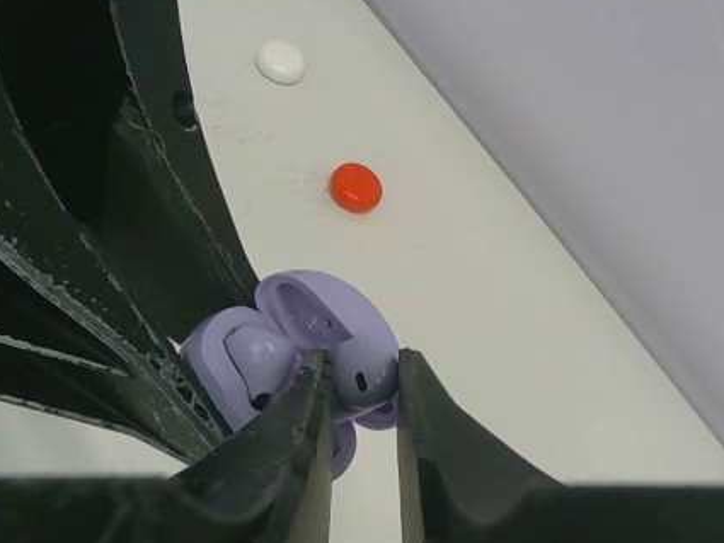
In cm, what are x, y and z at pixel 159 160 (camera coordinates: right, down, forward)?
(-4.6, -2.5, 15.3)

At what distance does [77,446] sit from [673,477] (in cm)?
50.5

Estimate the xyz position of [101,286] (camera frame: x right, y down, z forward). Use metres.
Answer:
(-0.054, 0.003, 0.138)

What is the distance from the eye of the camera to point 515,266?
65.9 centimetres

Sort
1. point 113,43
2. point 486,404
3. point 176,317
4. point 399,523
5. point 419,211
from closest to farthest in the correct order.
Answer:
point 113,43 → point 176,317 → point 399,523 → point 486,404 → point 419,211

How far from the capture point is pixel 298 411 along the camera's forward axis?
104 millimetres

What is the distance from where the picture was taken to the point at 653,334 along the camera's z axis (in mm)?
688

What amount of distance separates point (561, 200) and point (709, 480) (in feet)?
1.041

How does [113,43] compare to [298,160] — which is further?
[298,160]

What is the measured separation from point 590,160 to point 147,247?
1.966 ft

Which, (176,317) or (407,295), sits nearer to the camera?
(176,317)

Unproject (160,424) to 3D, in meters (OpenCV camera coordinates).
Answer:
(-0.049, 0.037, 0.160)

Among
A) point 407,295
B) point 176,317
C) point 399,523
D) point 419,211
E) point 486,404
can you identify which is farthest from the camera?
point 419,211

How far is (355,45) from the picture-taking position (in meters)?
0.747

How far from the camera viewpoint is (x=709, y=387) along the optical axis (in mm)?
664

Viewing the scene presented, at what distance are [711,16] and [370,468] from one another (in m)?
0.472

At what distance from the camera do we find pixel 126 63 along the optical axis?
0.142 meters

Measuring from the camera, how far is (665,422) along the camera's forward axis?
630 mm

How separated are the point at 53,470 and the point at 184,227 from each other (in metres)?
0.297

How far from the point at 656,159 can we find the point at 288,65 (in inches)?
14.51

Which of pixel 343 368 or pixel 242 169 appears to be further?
pixel 242 169

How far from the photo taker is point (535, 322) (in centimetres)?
62.8

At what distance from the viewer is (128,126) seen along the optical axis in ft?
0.498
